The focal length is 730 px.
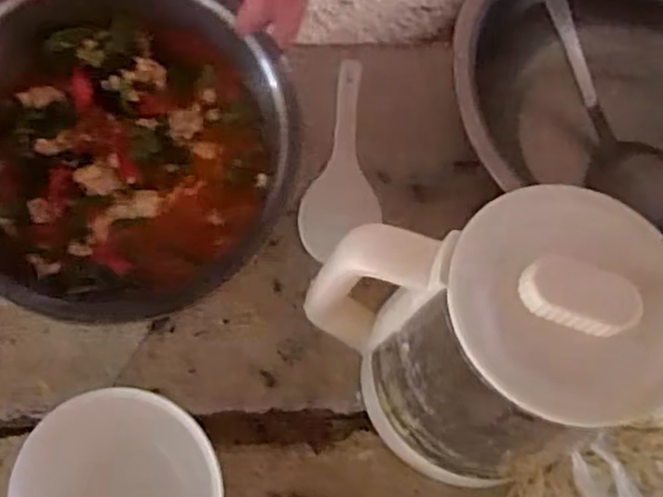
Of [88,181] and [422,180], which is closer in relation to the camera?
[88,181]

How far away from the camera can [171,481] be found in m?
0.49

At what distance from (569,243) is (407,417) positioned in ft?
0.59

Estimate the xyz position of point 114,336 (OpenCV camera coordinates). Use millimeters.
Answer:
(-175, 70, 566)

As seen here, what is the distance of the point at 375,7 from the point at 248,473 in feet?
3.52

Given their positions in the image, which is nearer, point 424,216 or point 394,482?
point 394,482

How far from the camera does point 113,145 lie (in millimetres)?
520

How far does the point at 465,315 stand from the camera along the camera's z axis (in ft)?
1.31

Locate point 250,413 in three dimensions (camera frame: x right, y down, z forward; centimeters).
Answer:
(-6.5, 12.9, 56.7)

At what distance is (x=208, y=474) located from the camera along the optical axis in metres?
0.49

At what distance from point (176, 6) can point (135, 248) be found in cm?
19.5

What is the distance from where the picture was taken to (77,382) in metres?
0.55

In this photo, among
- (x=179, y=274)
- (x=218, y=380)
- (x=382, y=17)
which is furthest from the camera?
(x=382, y=17)

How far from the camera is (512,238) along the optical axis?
0.42 m

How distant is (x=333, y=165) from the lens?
0.65 metres

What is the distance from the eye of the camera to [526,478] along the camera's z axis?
1.873 ft

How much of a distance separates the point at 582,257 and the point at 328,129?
1.008ft

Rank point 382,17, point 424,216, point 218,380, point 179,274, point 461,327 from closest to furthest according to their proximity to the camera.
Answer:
point 461,327
point 179,274
point 218,380
point 424,216
point 382,17

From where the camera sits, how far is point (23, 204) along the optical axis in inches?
20.58

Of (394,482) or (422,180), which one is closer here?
(394,482)

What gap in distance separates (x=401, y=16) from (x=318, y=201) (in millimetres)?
885

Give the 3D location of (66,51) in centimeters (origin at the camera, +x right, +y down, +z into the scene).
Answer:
(-20.4, -15.2, 54.1)

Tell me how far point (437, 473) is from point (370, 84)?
347mm
